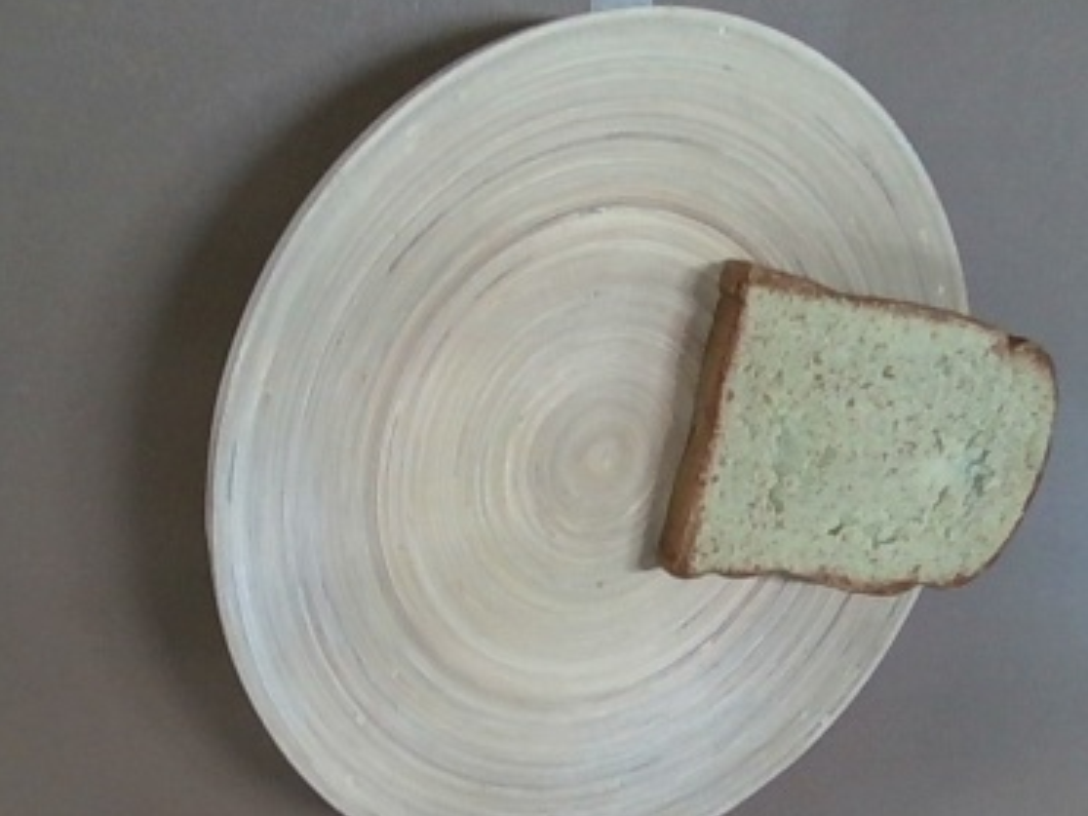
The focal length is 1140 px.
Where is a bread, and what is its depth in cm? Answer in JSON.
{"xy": [870, 431], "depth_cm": 42.1}
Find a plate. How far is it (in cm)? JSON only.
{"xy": [454, 408], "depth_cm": 38.0}
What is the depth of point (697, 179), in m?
0.382
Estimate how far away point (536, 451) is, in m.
0.403
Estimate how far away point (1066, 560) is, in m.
0.576
